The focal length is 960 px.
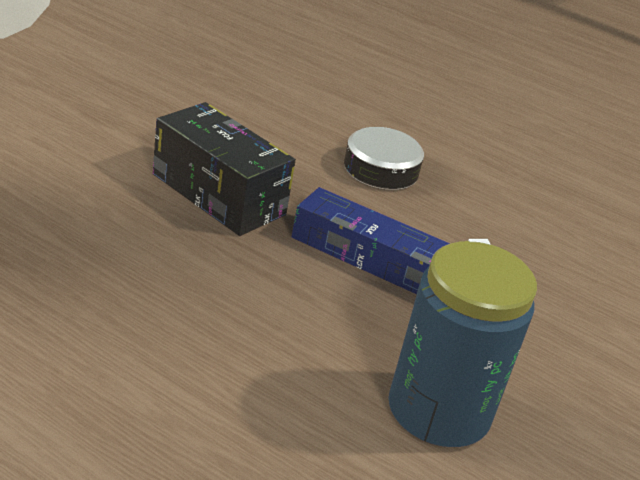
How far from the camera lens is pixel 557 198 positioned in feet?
3.567

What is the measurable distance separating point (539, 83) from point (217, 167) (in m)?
0.599

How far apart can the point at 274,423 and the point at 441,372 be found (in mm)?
137

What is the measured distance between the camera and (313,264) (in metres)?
0.914

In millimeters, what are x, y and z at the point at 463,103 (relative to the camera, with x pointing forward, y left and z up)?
(1245, -186, 177)

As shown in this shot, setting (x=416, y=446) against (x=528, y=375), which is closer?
(x=416, y=446)

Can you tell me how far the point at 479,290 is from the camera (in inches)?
26.67

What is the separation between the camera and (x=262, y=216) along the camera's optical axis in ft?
3.090

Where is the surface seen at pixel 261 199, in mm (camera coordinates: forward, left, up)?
(926, 56, 39)

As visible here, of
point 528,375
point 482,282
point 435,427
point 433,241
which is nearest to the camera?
point 482,282

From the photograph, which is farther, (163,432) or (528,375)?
(528,375)

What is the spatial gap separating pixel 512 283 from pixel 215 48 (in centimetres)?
69.3

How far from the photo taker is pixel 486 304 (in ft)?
2.185

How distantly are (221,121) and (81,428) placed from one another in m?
0.376

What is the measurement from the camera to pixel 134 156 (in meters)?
1.017

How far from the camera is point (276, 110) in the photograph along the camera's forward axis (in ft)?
3.771

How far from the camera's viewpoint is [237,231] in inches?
36.59
